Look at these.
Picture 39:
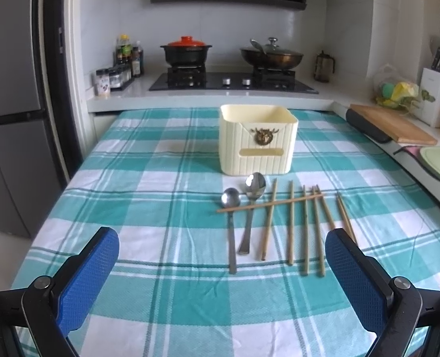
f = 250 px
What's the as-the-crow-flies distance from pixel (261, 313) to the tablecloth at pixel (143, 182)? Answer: 35.8 cm
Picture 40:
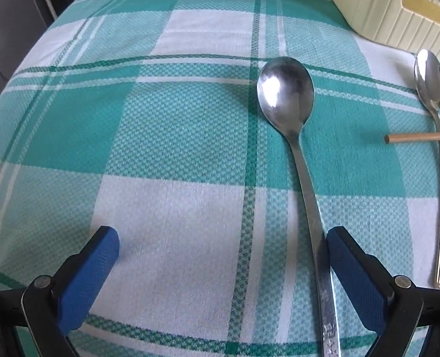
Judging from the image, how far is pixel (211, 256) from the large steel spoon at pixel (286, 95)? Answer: 9.8 cm
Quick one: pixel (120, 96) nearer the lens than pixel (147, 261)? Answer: No
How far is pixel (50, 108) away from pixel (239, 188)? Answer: 15.3 cm
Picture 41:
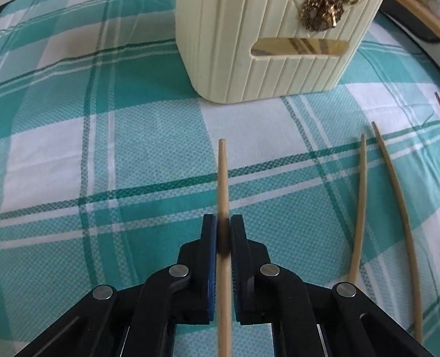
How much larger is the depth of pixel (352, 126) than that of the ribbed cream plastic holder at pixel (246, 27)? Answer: 7.9 cm
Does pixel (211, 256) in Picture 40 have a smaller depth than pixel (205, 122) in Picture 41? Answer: Yes
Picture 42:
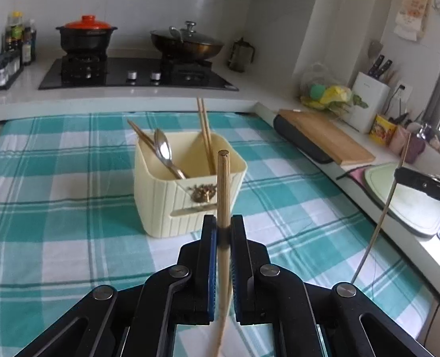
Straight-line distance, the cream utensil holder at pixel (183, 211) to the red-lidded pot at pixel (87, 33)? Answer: 73.9 cm
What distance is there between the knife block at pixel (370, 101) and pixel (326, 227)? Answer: 70.6 cm
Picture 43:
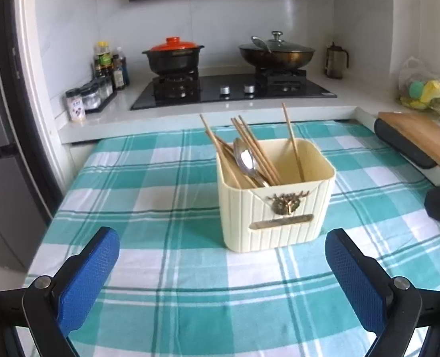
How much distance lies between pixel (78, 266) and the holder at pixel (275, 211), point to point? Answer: 27.6 cm
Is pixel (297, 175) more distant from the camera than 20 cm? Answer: Yes
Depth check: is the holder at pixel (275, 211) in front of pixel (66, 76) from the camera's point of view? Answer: Yes
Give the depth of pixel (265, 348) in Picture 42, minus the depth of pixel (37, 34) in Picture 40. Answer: -26.1 cm
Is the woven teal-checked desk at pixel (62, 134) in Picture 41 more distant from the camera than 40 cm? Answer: No
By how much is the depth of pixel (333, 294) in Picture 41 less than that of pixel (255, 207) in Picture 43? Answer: 25.4 cm
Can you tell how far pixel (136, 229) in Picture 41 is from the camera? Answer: 15.0 cm
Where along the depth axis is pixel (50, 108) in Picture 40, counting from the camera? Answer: 15.1 cm
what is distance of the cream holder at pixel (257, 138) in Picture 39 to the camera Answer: 49.6 cm
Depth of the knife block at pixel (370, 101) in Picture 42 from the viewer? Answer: 88.6 cm
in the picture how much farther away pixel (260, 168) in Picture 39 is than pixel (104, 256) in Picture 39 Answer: 44.3 cm
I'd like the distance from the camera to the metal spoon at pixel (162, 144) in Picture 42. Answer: 38.8 cm
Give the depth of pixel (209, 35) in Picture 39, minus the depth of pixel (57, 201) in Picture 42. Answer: 88.0 cm
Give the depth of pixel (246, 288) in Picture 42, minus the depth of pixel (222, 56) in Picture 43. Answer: -108.2 cm
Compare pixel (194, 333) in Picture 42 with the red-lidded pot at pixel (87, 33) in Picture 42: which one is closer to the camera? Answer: Pixel (194, 333) in Picture 42
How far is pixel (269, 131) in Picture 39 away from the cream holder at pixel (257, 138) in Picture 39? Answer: 3.0 cm
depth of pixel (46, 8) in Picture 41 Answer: 27.4 cm
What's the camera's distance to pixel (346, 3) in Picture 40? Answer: 18.2 cm
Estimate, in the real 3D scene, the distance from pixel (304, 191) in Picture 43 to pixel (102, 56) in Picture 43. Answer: 106.6 cm
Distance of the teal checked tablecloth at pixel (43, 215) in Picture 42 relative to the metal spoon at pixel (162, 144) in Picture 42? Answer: 25.5 cm
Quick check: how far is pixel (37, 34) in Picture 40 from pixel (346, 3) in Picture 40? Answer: 87.0 cm
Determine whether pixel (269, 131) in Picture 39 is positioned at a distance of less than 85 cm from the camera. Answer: Yes
